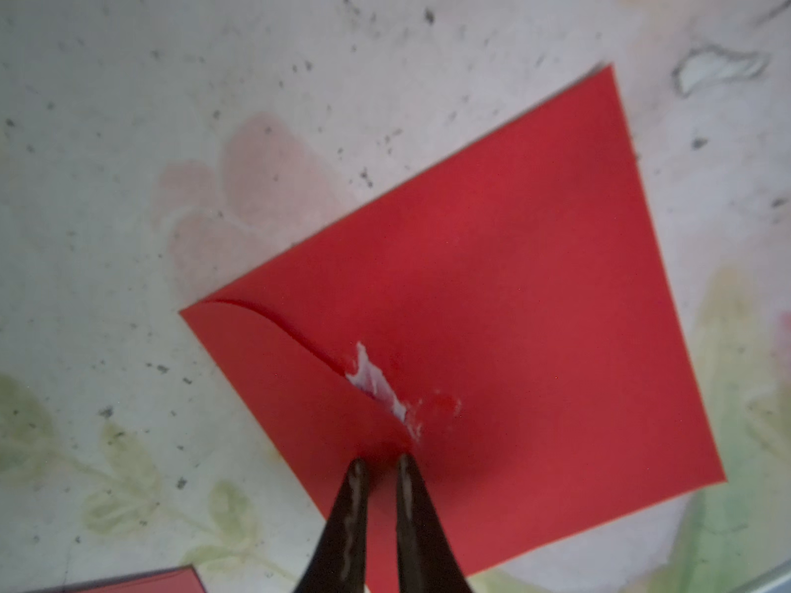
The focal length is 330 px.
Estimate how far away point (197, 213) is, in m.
0.078
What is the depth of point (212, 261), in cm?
8.1
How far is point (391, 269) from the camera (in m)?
0.081
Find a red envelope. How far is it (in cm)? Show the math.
Location: (493, 278)
Endpoints: (301, 482), (664, 273)
Size in pixels = sqrt((664 - 301)^2 + (482 - 273)^2) = 419 px
True size ≈ 11.0 cm
Depth = focal length * true size / size in pixels = 330 * 11.0 / 419 = 8.7 cm
